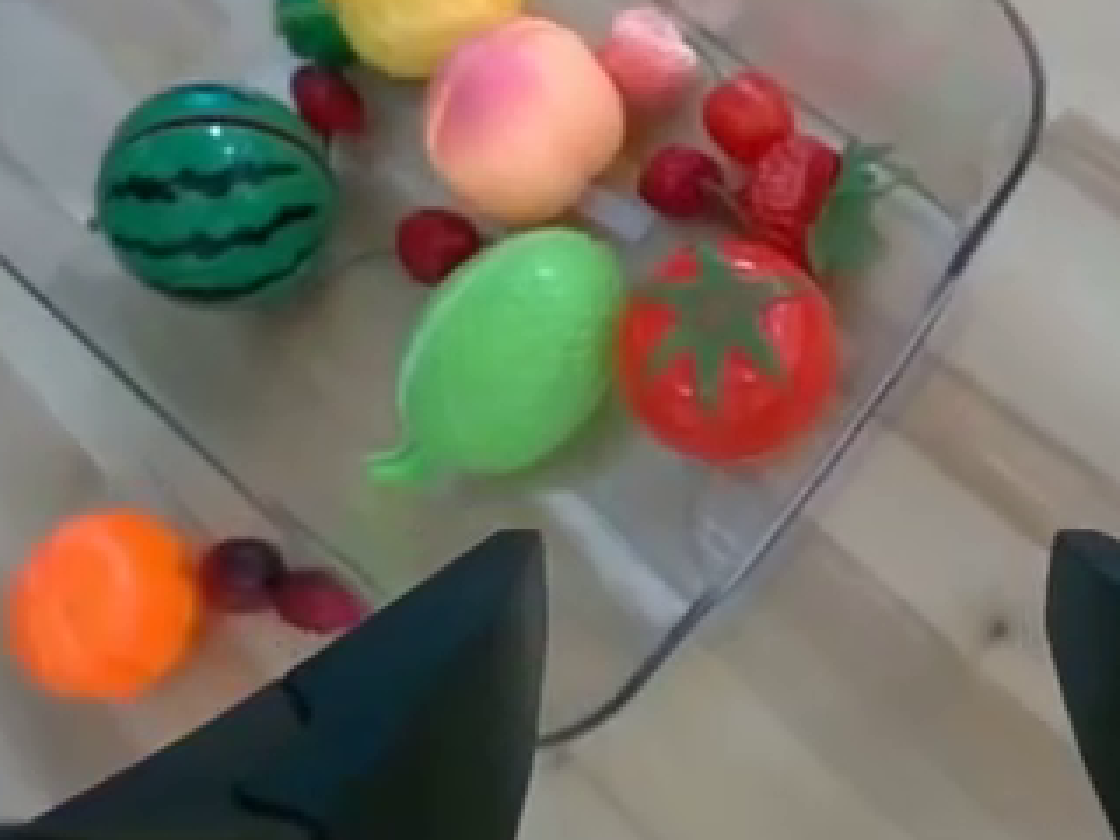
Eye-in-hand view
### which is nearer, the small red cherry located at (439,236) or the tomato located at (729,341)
tomato

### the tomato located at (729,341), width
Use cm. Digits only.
5.2

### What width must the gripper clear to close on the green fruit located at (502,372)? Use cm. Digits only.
5.0

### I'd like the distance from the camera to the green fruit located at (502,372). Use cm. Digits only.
28.1

